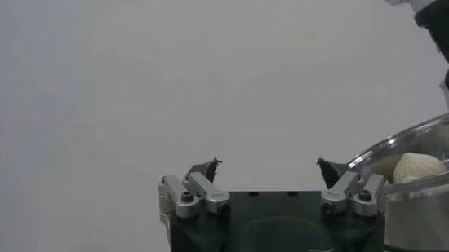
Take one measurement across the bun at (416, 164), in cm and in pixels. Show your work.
True span: about 6.9 cm
Edges: (394, 171), (438, 159)
Span in the image = sqrt((438 - 394)^2 + (171 - 159)^2) = 46 px
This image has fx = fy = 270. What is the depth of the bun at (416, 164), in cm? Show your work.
Distance from the camera = focal length * true span / span in the image = 270 * 6.9 / 46 = 40.5 cm
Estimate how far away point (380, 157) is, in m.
0.48
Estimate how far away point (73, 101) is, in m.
0.64
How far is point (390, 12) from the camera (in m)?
0.76
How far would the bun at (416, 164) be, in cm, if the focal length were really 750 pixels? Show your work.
Distance from the camera = focal length * true span / span in the image = 750 * 6.9 / 46 = 112.5 cm
